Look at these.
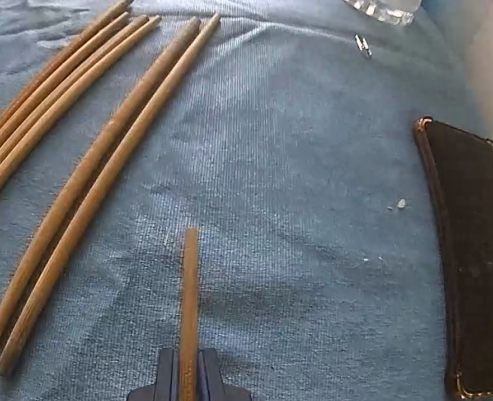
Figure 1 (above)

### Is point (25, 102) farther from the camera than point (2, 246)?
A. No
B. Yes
B

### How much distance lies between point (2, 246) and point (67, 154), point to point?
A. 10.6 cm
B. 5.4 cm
B

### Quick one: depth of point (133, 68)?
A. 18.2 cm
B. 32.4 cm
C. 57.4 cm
A

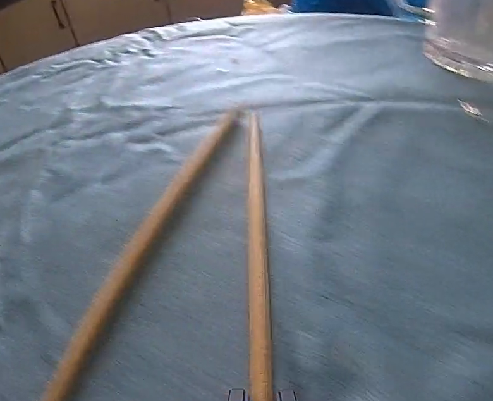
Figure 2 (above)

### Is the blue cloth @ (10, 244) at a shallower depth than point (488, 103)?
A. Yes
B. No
A

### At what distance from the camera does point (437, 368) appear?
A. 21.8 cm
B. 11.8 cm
B

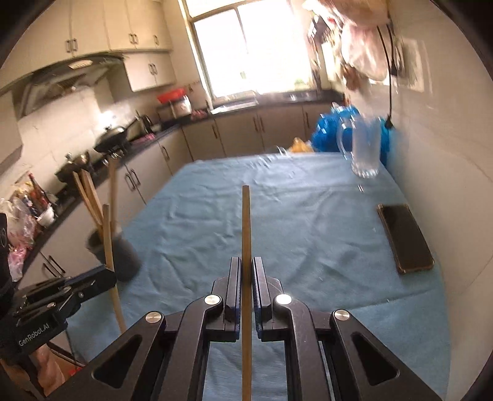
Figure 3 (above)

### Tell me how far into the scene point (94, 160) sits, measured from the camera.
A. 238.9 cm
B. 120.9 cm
B

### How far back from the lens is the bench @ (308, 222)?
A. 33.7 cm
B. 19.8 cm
A

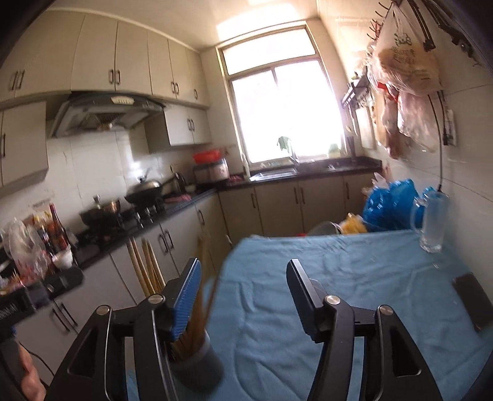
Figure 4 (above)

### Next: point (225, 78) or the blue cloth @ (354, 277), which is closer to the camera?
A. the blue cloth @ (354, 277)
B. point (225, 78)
A

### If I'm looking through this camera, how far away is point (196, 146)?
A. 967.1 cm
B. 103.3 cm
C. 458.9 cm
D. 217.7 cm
D

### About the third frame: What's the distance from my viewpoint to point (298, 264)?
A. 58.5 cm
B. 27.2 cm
B

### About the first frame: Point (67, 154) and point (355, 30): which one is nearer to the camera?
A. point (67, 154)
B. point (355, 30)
A

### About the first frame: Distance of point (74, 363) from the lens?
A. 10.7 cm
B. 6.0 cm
A

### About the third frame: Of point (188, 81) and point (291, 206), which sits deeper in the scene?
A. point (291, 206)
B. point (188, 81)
B

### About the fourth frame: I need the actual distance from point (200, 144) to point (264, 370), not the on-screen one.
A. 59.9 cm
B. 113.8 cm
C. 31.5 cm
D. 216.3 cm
D

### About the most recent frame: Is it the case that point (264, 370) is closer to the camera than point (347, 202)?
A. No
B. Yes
B

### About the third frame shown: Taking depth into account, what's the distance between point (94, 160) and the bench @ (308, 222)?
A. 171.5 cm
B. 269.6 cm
A

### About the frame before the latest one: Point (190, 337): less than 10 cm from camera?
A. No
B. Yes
B

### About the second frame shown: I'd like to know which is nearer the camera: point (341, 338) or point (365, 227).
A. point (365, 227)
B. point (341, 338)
B

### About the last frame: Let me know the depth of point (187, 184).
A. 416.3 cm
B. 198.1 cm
B

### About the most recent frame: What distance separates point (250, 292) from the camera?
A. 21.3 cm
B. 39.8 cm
B

